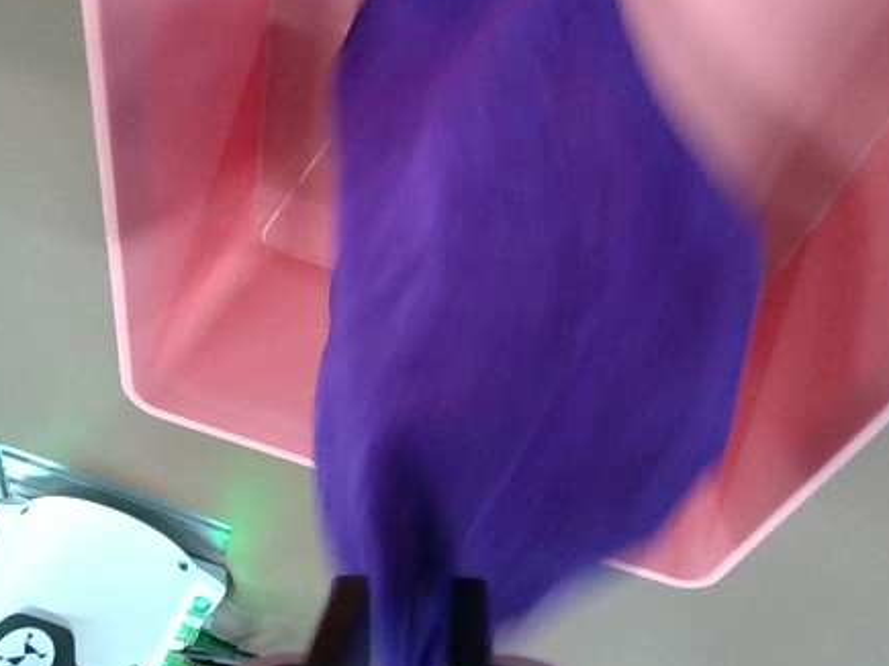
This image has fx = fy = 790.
Estimate the sideways and vertical offset of the purple cloth @ (524, 297) from the gripper's line of sight. Answer in cm. 2.8cm to the right; 6.3cm up.
Along the approach direction, how far must the gripper still advance to reach the purple cloth @ (524, 297)? Answer in cm. About 7.6cm.
Which way is the pink bin @ (199, 152) from the gripper, left or right? Left.
Let me know the depth of the pink bin @ (199, 152). Answer in cm. About 27.8cm.
how far is the pink bin @ (199, 152) off the gripper line vertically in the hand cam
Answer in cm. 11.1cm up.
